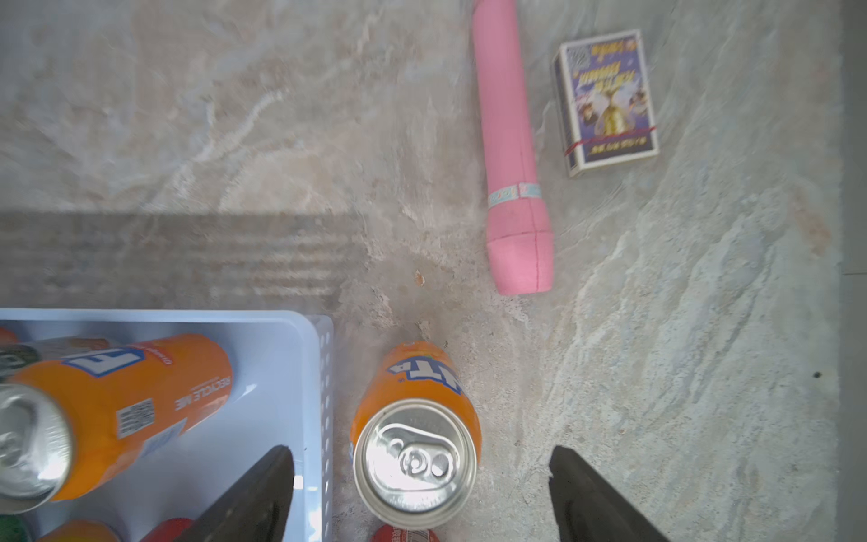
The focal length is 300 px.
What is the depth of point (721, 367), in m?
0.242
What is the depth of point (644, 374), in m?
0.243
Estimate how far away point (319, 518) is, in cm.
16.5
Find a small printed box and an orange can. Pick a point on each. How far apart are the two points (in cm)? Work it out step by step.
Small printed box: at (600, 70), depth ≈ 22.6 cm
Orange can: at (91, 411), depth ≈ 14.2 cm
Gap across the image ≈ 35.3 cm
Depth gap = 22.6 − 14.2 = 8.4 cm
Total distance = √(gap across the image² + depth gap²) = √(35.3² + 8.4²) = 36.3 cm
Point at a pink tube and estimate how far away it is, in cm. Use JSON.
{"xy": [519, 224], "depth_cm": 20.2}
